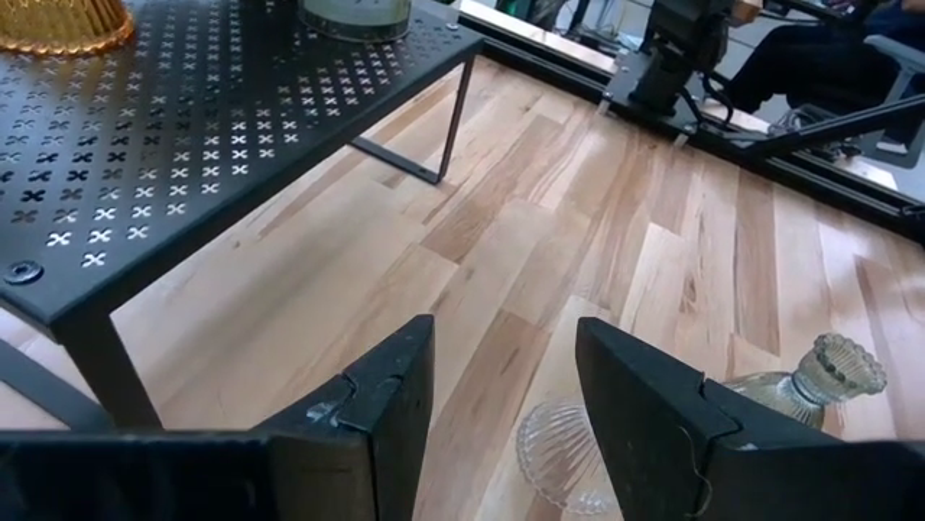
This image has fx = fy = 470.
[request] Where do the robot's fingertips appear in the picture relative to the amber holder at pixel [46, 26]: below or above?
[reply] In the picture, the robot's fingertips are below the amber holder at pixel [46, 26].
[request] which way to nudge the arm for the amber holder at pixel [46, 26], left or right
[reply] It's left for the amber holder at pixel [46, 26].
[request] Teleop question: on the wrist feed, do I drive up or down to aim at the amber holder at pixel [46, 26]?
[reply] Up, in the camera frame.
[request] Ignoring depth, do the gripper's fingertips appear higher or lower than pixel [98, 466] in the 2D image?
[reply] The gripper's fingertips are higher in the 2D image.
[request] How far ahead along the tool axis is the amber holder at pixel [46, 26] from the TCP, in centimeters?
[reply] Around 15.1 centimeters to go.
